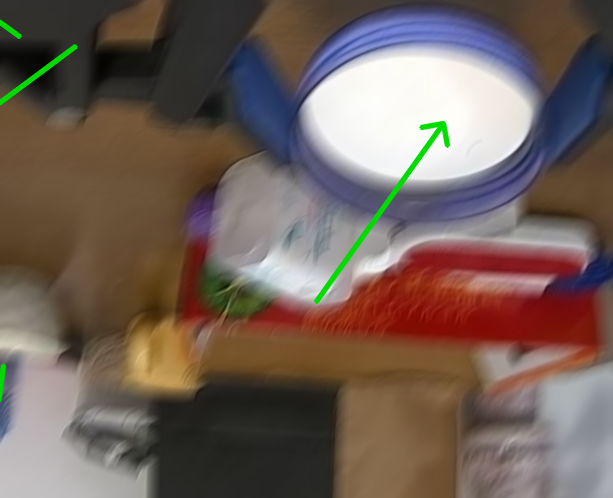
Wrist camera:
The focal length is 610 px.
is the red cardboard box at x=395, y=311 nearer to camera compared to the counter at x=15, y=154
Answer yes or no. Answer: No
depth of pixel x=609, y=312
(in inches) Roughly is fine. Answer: 23
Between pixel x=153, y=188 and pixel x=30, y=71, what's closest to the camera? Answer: pixel x=30, y=71
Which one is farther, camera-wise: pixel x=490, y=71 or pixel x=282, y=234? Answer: pixel x=282, y=234
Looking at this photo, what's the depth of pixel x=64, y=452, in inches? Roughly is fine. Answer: 33
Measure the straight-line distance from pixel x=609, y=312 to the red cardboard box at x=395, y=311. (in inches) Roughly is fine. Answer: 12
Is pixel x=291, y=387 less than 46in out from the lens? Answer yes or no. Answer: Yes
